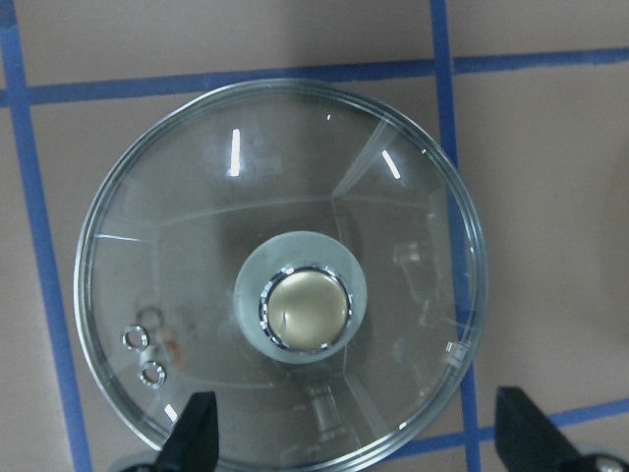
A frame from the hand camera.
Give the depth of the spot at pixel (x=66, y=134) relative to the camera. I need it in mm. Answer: 254
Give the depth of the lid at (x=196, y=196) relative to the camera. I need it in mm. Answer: 264
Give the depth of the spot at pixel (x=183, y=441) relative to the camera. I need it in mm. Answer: 116
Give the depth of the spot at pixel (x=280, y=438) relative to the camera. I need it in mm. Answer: 279
